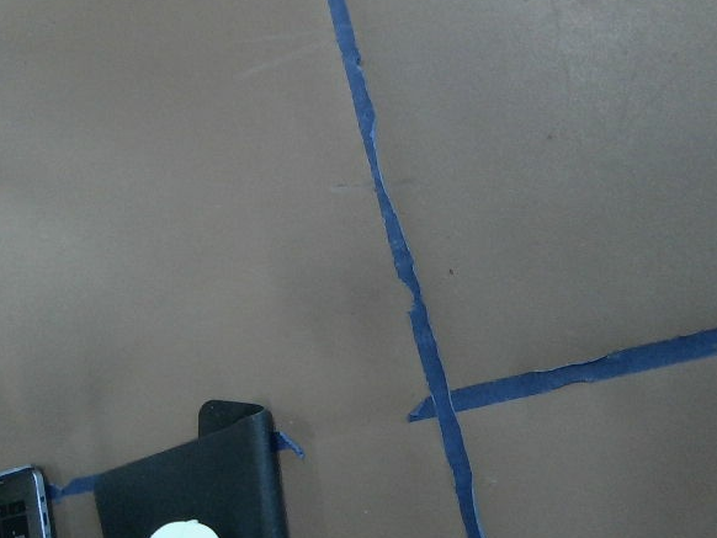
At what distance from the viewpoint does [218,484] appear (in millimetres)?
306

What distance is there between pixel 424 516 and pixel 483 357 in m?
0.079

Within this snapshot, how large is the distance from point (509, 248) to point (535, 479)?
3.98 inches

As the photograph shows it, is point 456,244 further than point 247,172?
No

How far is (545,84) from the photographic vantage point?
0.848 feet

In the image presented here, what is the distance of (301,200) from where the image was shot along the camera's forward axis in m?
0.309

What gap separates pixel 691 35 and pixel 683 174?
0.191ft

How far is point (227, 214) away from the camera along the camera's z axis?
0.330m

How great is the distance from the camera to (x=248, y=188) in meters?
0.325

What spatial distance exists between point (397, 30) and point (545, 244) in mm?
135

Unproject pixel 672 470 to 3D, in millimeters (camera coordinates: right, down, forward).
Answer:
(123, 79, 225)

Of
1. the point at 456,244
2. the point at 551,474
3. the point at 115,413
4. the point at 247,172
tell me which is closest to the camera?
the point at 551,474

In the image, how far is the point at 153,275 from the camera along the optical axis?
35.1cm

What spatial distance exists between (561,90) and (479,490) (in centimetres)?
18.3

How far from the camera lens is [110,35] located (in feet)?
1.268

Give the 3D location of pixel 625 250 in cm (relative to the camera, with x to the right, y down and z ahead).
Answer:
(11.1, -0.8, 23.9)

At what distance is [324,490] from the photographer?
0.288 m

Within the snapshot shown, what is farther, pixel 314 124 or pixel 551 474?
pixel 314 124

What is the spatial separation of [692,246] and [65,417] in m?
0.373

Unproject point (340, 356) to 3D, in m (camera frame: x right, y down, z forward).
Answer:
(-0.009, 0.045, 0.291)

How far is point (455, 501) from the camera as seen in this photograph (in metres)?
0.260

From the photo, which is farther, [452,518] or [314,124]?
[314,124]

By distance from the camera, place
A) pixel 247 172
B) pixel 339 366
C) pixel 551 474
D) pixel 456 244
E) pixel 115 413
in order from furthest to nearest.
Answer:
pixel 115 413
pixel 247 172
pixel 339 366
pixel 456 244
pixel 551 474
